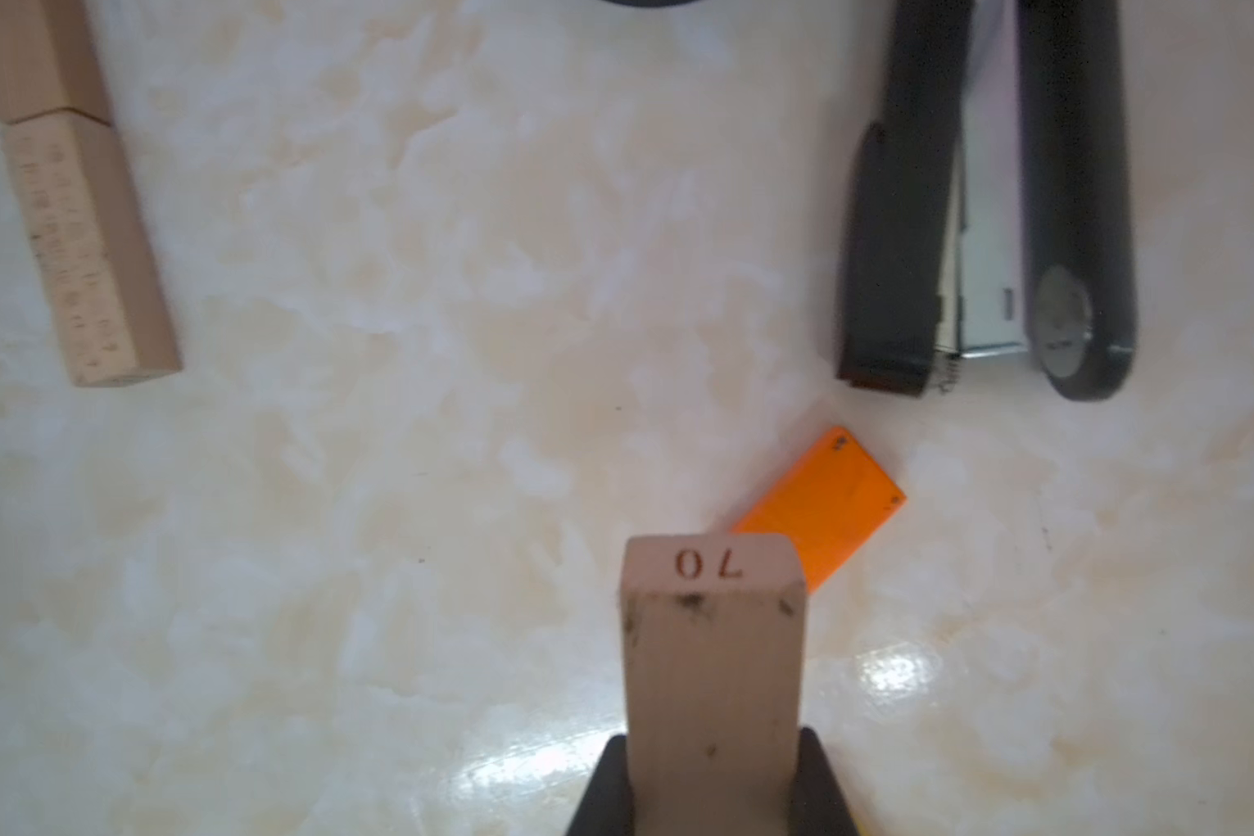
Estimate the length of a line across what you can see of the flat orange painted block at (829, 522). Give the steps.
Actual size ≈ 3.1 cm
Edges: (782, 475), (857, 550)
Size in the image = √((857 - 782)² + (550 - 475)²) = 106 px
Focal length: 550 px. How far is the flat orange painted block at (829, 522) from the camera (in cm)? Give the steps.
Distance = focal length · actual size / size in the image = 550 · 3.1 / 106 = 16.1 cm
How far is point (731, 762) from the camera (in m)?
0.074
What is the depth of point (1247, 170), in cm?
16.1
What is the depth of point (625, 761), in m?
0.086
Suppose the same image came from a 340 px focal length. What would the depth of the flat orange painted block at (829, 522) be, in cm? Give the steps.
Distance = focal length · actual size / size in the image = 340 · 3.1 / 106 = 9.9 cm
